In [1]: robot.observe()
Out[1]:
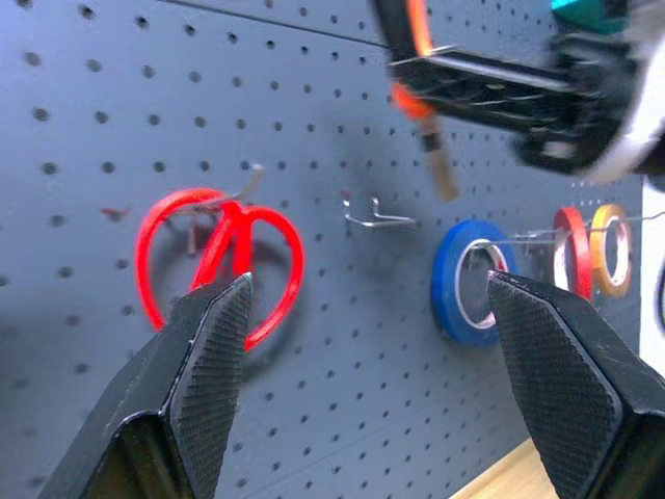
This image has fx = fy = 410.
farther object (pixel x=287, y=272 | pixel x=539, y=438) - Pixel x=287, y=272
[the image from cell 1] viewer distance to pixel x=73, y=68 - 19.5 cm
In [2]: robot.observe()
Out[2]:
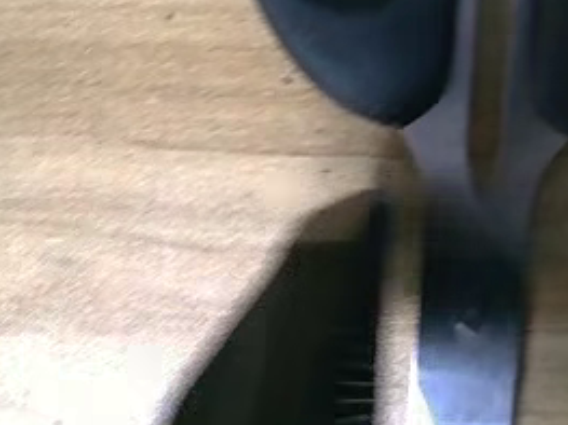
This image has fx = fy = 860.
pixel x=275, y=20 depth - 10.3 cm
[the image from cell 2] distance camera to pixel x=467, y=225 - 10.1 cm
